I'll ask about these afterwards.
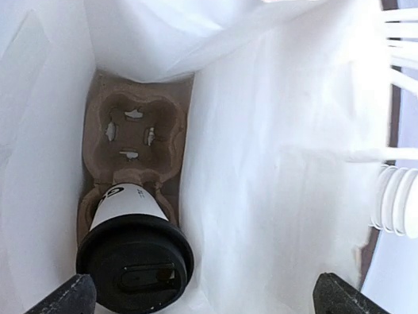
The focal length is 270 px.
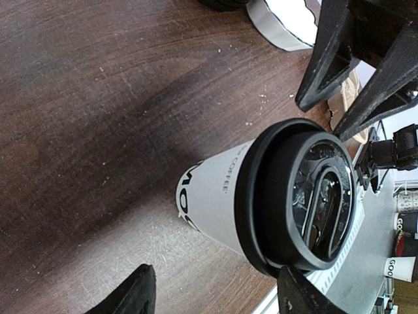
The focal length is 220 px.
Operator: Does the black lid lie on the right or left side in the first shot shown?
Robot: left
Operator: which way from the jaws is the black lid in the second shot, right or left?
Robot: right
